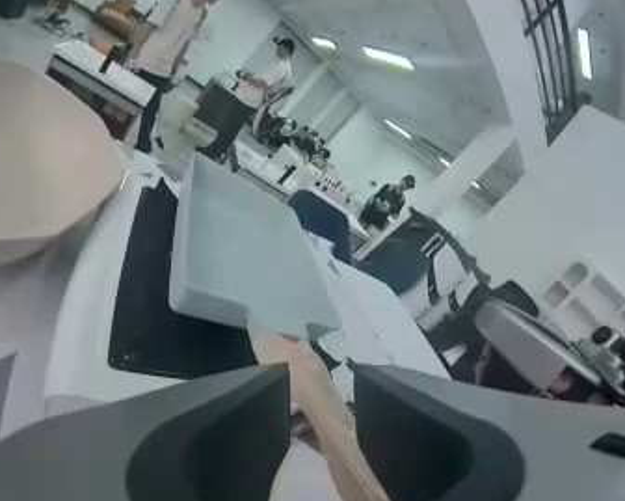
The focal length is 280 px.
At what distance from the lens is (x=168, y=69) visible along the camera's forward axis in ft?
5.88

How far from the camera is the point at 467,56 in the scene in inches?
92.63

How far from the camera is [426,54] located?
3002 mm

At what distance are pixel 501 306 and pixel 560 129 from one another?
4323mm

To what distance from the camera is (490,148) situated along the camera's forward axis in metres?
2.49

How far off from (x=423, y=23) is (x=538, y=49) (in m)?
1.31

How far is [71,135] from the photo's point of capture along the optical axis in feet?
0.87

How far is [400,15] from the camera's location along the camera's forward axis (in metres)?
2.60

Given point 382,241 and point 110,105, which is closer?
point 110,105

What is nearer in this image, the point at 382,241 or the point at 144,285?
the point at 144,285

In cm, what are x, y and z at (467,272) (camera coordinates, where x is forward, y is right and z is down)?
(212.8, 127.9, 20.4)

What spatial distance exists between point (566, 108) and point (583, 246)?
2.01 metres

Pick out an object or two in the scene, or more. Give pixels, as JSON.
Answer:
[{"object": "pan", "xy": [240, 256]}, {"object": "handle", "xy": [358, 462]}]

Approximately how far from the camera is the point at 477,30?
1.59 metres

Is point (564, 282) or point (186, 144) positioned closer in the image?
point (564, 282)

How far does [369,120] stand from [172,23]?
16.273ft

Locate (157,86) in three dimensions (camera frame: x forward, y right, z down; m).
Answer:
(1.848, -1.252, -1.267)

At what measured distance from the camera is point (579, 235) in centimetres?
224.4
